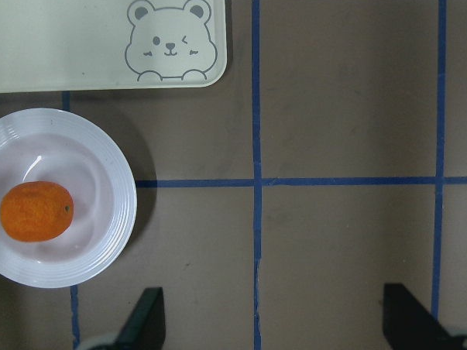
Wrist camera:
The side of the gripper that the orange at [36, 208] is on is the left.
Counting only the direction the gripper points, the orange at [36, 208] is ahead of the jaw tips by 24.4 cm.
